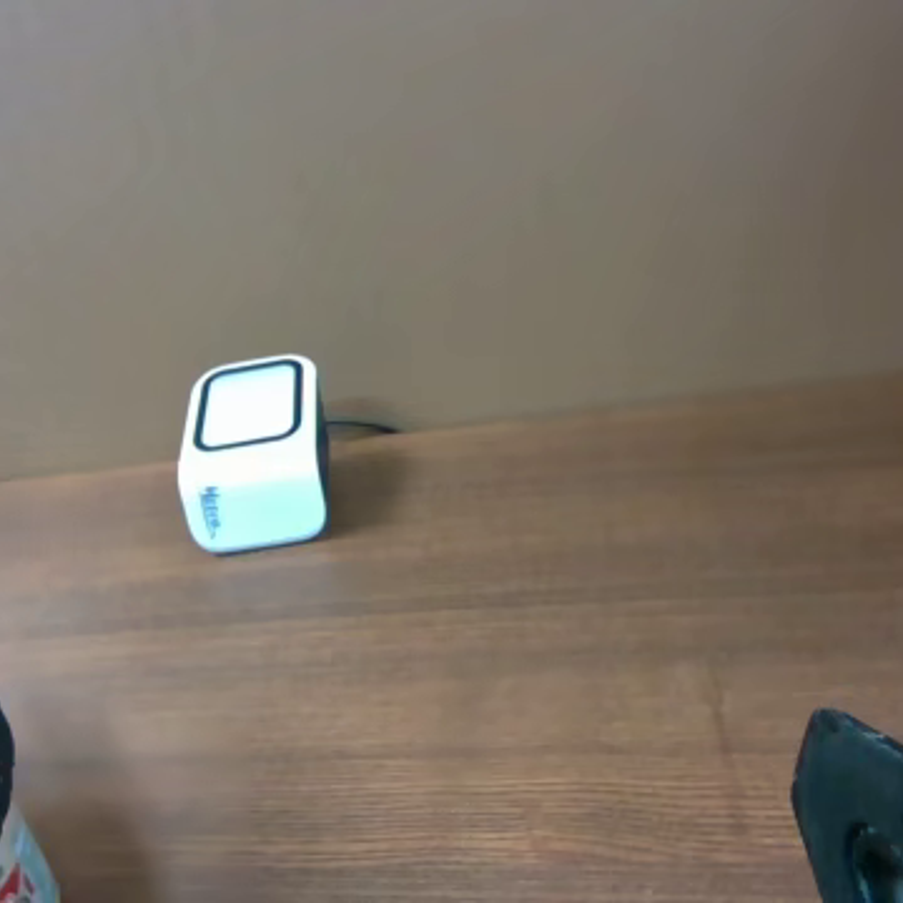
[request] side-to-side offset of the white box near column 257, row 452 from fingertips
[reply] 9.4 centimetres left
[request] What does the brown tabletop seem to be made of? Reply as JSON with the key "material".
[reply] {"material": "wood or a wood-look laminate"}
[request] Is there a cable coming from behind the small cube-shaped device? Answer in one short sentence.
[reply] Yes, a thin dark cable comes out from behind it.
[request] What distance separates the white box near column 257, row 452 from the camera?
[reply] ~50.6 centimetres
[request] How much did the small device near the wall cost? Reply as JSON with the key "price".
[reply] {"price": "can't tell from the photo"}
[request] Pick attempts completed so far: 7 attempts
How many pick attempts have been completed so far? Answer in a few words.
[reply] 7 attempts
